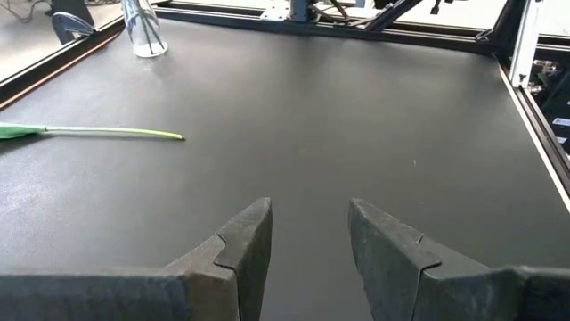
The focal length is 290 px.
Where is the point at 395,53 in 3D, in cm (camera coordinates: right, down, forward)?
(19.3, -19.5, 50.9)

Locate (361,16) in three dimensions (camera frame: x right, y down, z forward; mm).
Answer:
(147, -290, 569)

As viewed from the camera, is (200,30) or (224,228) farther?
(200,30)

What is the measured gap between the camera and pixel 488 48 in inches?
19.79

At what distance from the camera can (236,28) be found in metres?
0.585

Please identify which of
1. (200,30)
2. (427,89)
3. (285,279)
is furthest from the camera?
(200,30)

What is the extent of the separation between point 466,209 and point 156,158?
33.2 centimetres

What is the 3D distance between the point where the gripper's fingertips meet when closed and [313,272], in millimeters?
146

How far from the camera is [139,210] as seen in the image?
0.912ft

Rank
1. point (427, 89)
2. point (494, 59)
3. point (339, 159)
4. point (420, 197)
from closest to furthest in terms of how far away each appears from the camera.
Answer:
point (420, 197) < point (339, 159) < point (427, 89) < point (494, 59)

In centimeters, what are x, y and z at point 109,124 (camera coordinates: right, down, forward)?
(-23.0, -5.0, 37.2)

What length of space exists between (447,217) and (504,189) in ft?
0.266

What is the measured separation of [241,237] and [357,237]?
1.59 inches

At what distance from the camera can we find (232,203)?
0.284 m

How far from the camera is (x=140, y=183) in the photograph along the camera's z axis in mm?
303

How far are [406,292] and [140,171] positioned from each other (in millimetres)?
312

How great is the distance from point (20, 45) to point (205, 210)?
11.518ft

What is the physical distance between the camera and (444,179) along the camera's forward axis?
0.306m

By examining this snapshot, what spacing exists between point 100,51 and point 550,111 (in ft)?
2.795

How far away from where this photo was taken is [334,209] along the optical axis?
0.918 ft

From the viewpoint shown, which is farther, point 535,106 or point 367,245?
point 535,106

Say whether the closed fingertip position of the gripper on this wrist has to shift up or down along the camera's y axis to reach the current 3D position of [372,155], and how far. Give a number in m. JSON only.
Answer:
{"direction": "up", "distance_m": 0.028}

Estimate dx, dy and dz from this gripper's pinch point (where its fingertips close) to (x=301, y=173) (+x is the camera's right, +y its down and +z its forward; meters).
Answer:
(0.006, -0.008, 0.203)

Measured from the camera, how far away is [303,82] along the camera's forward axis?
44.1 cm

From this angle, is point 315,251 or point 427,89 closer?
point 315,251

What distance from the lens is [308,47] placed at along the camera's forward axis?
0.524 m

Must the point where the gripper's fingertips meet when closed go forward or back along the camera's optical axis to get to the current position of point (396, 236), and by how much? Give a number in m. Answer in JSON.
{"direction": "back", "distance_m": 0.036}
